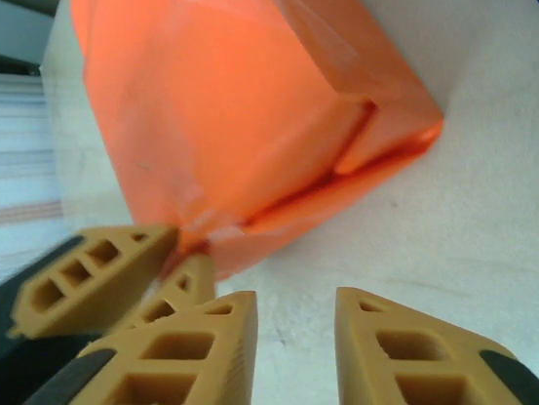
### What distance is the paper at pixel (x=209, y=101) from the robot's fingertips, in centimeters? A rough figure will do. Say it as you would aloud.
seven centimetres

